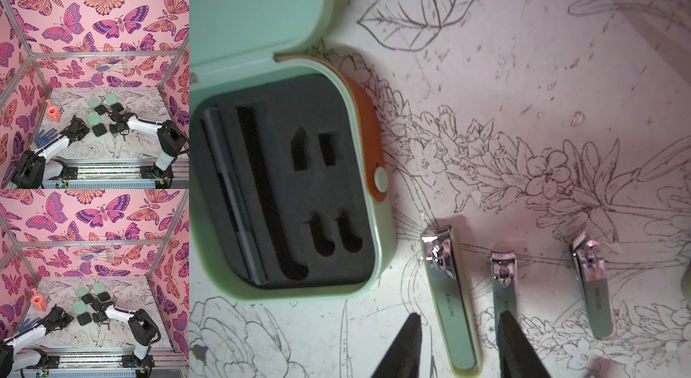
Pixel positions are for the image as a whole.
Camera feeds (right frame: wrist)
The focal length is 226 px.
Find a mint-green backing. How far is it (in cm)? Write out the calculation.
Position in the image: (449, 296)
Endpoints: (435, 306), (470, 298)
Span in pixels = √((470 − 435)² + (306 − 298)²) = 36 px
Physical span ≈ 1.9 cm
Distance from the camera = focal length × physical span ÷ span in pixels = 226 × 1.9 ÷ 36 = 11.9 cm
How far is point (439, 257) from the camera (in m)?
0.11
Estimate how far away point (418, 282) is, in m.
0.13
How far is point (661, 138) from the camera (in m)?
0.10
